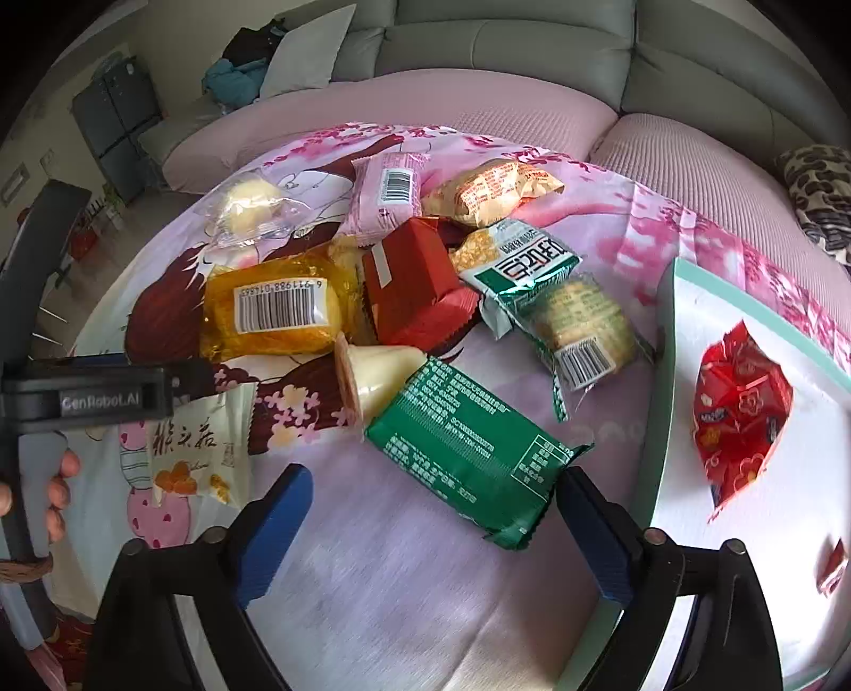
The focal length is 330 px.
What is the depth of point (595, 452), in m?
0.13
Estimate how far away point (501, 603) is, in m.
0.10
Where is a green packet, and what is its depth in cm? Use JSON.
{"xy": [468, 446], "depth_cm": 11.3}
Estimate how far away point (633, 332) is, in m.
0.14
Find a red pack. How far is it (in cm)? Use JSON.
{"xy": [411, 281], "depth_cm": 14.4}
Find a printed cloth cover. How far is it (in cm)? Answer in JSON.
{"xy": [425, 584], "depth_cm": 11.2}
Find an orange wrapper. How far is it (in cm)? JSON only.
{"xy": [270, 310], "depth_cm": 13.9}
